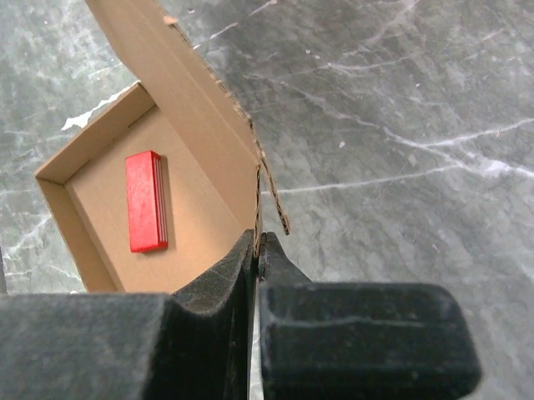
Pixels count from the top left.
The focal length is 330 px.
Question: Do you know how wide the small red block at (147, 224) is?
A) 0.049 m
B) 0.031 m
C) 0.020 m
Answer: B)

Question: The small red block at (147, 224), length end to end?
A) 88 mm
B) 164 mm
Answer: A)

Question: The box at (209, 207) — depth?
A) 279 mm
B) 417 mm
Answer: A)

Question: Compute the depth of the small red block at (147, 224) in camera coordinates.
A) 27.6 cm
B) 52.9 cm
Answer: A)

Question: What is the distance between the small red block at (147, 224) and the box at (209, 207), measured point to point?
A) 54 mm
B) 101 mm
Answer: A)

